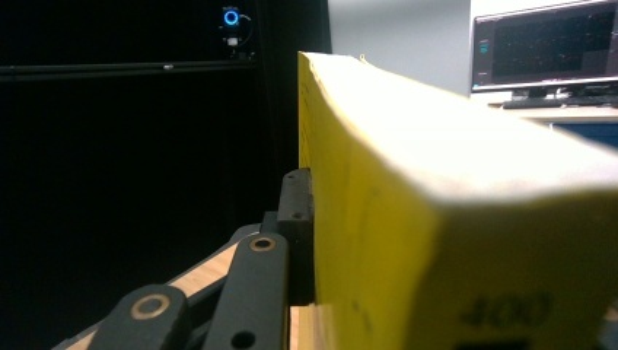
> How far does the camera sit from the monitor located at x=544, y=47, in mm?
It's roughly 1435 millimetres from the lens.
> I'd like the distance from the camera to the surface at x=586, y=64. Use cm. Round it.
Depth: 140 centimetres.
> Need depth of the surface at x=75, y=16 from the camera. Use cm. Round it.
The camera is 102 centimetres from the surface at x=75, y=16.
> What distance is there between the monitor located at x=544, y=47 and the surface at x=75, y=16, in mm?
~1884 millimetres
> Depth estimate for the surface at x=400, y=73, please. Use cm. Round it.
The surface at x=400, y=73 sits about 175 centimetres away.
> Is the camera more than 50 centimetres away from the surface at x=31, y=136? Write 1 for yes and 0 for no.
1
